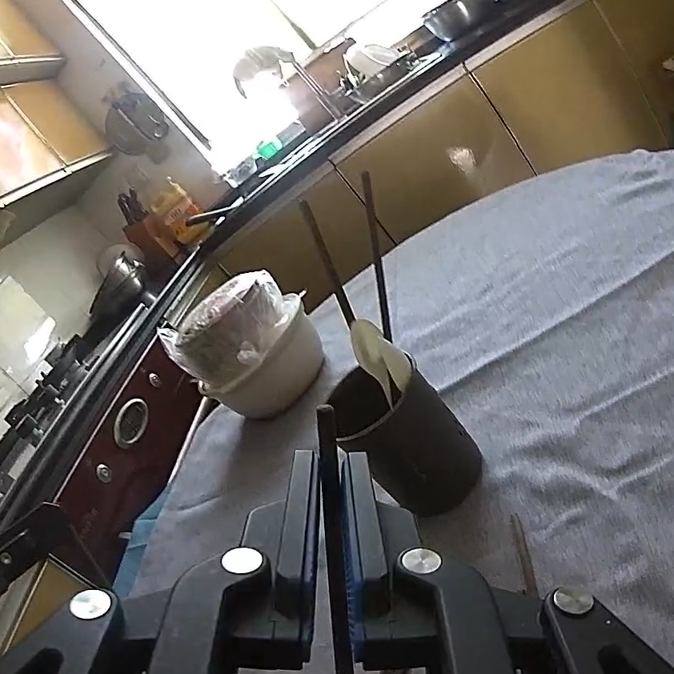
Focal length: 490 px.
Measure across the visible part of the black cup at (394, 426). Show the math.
Real size ≈ 12.6 cm
Endpoints: (351, 370), (455, 507)
Apparent size = sqrt((455 - 351)^2 + (507 - 370)^2) = 172 px
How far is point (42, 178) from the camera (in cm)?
127.0
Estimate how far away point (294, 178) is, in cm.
121.8
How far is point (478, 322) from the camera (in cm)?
48.4
